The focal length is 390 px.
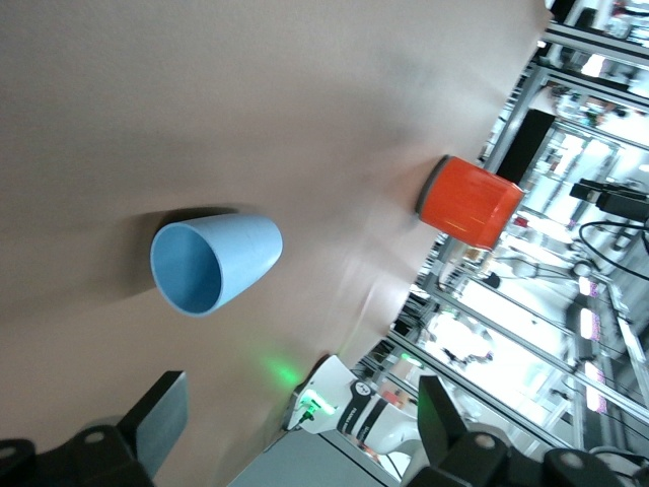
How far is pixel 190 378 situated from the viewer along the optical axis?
0.48m

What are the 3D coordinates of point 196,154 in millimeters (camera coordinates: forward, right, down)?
(317, -106, -75)

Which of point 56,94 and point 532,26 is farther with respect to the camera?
point 532,26

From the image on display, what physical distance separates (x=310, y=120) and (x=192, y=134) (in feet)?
0.52

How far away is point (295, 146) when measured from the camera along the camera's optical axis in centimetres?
42.6

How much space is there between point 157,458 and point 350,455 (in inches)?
40.06

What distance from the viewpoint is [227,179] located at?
1.191ft

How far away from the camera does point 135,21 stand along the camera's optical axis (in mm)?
229

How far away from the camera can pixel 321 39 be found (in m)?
0.37

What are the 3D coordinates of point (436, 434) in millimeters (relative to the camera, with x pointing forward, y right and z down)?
(125, 35, 60)

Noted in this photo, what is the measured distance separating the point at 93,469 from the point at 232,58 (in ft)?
0.94

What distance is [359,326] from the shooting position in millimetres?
1117

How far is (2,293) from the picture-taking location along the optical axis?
0.24 m

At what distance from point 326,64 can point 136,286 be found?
0.28 m

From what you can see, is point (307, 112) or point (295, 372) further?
point (295, 372)

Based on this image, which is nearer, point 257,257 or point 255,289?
point 257,257

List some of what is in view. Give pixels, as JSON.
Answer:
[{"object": "cup", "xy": [213, 262]}]

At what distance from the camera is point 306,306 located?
0.69 m
